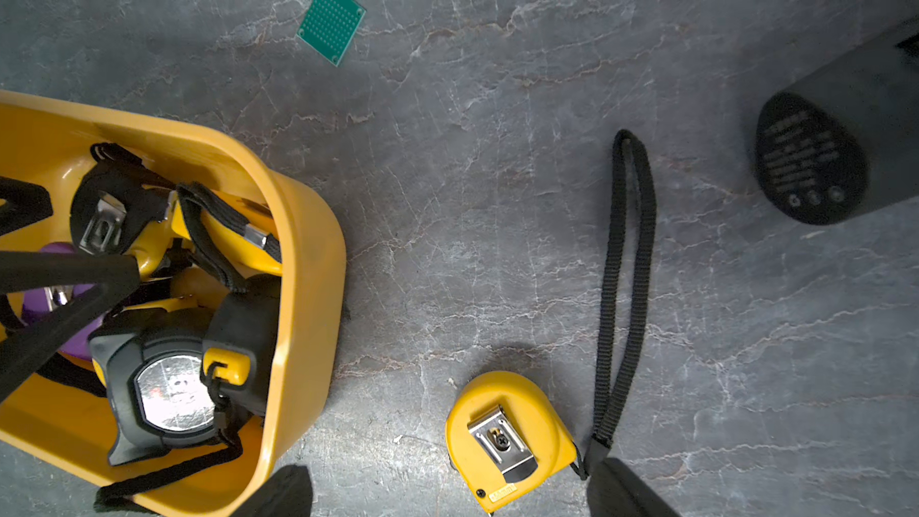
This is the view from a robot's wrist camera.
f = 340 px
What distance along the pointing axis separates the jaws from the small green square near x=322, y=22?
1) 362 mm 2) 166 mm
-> 2) 166 mm
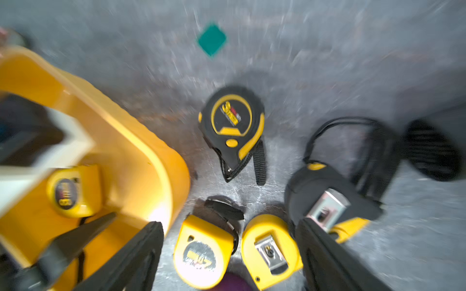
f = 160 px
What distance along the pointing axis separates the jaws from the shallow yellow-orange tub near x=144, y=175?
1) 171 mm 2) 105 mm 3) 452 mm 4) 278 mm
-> 2) 105 mm
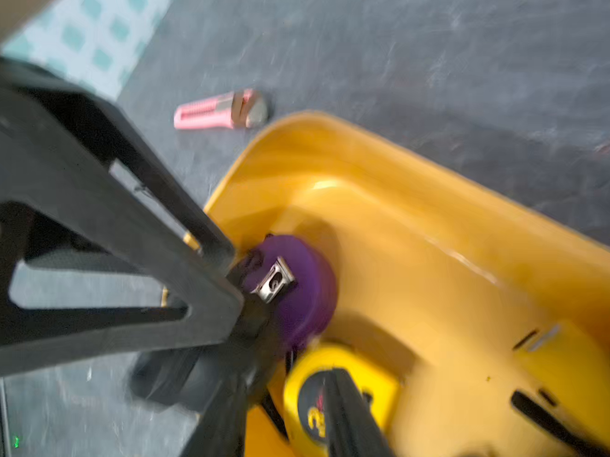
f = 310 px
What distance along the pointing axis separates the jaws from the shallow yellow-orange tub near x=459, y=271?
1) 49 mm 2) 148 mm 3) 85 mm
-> 3) 85 mm
